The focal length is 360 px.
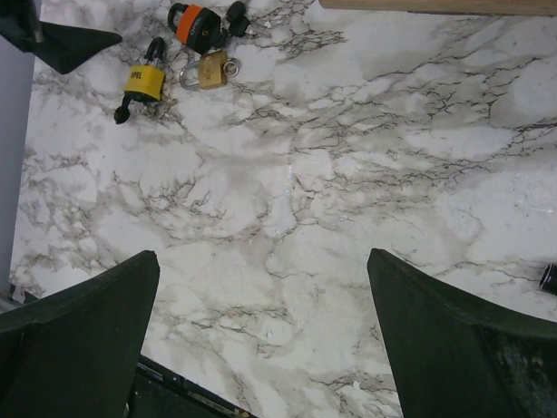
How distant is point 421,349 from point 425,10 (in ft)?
0.95

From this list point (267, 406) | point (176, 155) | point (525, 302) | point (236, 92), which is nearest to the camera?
point (525, 302)

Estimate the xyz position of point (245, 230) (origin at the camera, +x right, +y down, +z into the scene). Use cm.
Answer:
(-3.5, 2.3, 37.3)

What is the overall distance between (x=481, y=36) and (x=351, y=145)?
0.13m

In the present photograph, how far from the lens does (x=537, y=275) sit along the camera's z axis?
25.0cm

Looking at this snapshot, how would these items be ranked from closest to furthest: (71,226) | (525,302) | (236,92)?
(525,302) < (236,92) < (71,226)

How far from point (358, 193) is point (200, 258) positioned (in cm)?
19.4

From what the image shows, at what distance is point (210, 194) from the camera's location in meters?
0.40

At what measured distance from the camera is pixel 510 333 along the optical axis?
64 mm

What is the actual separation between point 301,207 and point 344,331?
120 millimetres

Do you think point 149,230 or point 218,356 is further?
point 149,230

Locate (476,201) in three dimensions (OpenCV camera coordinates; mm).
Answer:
(151, -6, 270)

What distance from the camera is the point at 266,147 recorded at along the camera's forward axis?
1.194 feet

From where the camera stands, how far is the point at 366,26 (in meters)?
0.32

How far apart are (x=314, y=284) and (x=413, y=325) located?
0.23 metres

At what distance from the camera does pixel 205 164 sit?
15.83 inches

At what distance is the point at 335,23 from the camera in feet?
1.09

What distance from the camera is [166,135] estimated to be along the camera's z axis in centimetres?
43.5

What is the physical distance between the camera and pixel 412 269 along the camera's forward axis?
0.382 ft

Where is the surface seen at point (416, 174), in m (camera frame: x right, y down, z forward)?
(0.113, -0.028, 0.292)

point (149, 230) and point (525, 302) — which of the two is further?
point (149, 230)

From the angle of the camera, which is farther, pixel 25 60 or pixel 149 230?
pixel 25 60

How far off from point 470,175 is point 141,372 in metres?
0.43
